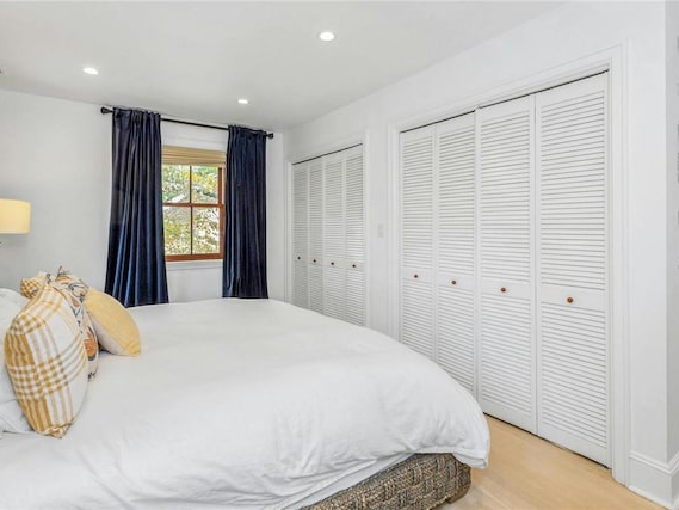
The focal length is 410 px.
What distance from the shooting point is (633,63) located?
188cm

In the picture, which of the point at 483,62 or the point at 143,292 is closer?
the point at 483,62

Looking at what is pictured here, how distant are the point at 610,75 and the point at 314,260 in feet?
9.91

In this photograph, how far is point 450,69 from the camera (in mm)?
2774

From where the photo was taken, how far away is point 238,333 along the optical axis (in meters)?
2.13

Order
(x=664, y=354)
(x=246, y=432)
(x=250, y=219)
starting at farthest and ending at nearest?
(x=250, y=219), (x=664, y=354), (x=246, y=432)

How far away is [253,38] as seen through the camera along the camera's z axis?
97.5 inches

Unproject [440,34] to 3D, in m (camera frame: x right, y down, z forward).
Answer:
(0.61, -1.33, 2.45)

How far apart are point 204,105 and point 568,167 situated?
304 centimetres

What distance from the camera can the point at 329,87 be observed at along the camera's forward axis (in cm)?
331

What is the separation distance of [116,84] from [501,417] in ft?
12.1

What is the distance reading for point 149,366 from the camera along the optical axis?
163 centimetres

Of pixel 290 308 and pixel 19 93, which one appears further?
pixel 19 93

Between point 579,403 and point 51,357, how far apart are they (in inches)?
94.2

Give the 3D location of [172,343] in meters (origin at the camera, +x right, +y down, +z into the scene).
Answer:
(-0.80, 0.43, 1.96)

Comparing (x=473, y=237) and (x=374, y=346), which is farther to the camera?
(x=473, y=237)

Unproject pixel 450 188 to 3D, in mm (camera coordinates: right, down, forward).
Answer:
(787, -473, 2884)

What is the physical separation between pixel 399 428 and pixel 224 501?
2.18 feet

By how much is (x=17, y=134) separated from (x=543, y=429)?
4.46 metres

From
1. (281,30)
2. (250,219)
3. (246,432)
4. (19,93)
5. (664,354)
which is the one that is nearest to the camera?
(246,432)

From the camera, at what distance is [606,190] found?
2.04 metres

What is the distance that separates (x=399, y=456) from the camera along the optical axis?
1.61 metres

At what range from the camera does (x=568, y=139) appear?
2.20m
